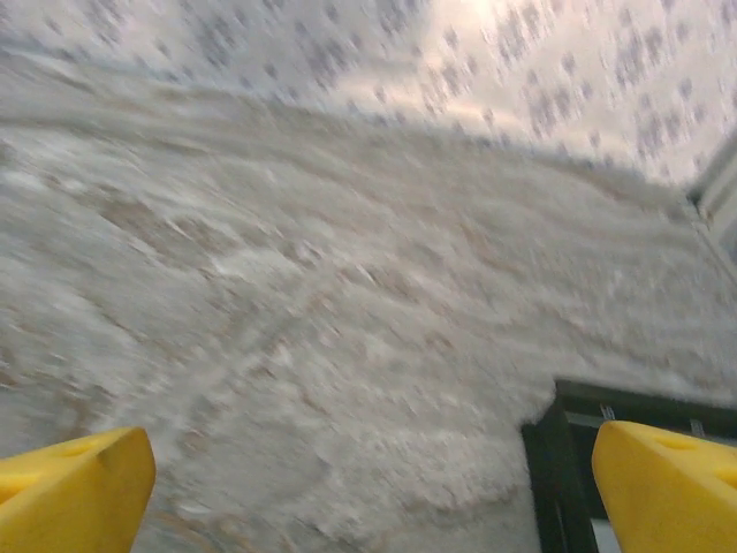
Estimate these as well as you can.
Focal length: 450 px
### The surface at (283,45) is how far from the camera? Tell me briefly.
42.1 cm.

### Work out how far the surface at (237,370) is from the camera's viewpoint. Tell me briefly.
Around 22.3 cm.

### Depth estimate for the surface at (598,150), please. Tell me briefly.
Somewhere near 45.3 cm.

